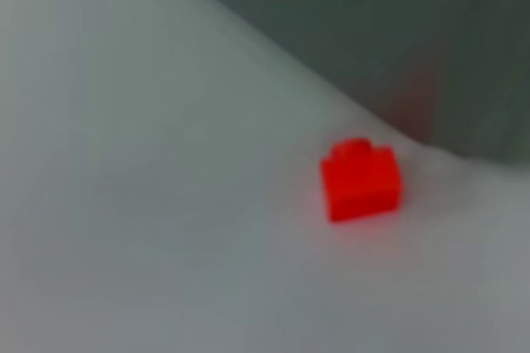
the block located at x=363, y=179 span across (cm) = 1.6
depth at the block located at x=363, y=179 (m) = 0.211
